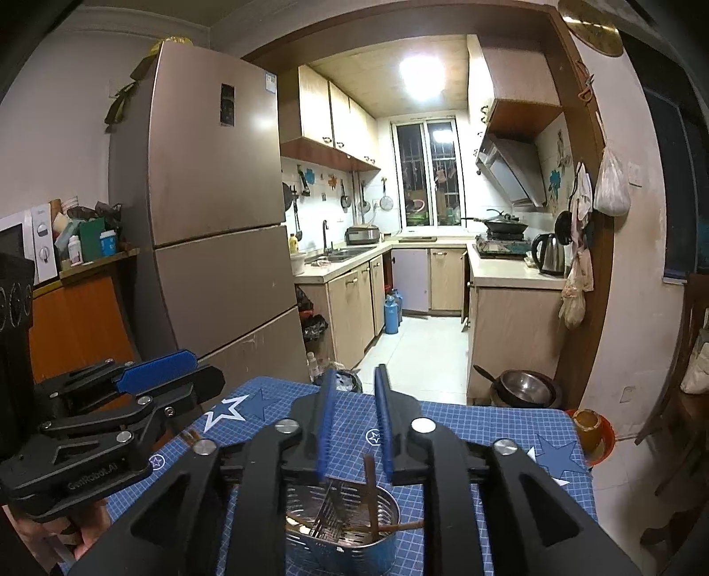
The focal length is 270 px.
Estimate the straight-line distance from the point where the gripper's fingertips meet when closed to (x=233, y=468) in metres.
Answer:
0.077

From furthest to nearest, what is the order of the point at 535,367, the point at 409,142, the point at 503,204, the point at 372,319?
the point at 409,142
the point at 503,204
the point at 372,319
the point at 535,367

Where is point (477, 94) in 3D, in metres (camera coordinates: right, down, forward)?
(0.847, -1.414, 1.312)

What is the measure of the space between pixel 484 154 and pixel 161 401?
8.087 feet

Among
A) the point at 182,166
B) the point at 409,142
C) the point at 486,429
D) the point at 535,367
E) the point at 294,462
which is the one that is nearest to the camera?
the point at 294,462

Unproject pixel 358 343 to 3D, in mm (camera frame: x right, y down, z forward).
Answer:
(39, 305, 1998)

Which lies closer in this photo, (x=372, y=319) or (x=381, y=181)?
(x=372, y=319)

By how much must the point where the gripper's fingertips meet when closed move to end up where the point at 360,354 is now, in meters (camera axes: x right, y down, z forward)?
(0.056, 0.362, 1.920)

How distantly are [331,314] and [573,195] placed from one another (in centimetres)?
142.1

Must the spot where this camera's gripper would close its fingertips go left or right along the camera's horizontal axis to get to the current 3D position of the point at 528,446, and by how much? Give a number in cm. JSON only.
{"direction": "right", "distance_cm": 30.2}

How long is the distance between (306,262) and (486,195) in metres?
2.089

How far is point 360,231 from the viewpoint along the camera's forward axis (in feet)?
9.474

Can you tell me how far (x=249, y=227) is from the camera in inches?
34.29

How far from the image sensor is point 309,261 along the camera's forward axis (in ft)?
6.719

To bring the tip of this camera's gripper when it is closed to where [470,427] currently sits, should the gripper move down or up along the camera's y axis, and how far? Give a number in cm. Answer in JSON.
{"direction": "down", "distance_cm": 19.6}

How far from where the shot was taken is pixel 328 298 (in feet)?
5.107

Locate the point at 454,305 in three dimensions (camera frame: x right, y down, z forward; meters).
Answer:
(1.050, 0.036, 2.699)

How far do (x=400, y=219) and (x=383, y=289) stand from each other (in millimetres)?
1092

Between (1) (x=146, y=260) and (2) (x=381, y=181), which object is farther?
(2) (x=381, y=181)

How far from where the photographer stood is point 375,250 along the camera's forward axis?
234.8cm

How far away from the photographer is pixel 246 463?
6.2 cm

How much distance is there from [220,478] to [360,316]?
76.23 inches

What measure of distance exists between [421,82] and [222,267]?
7.619 feet

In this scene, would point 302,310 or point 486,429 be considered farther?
point 302,310

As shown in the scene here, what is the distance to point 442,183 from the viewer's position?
290.7cm

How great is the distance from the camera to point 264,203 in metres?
0.922

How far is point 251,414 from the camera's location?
53.8cm
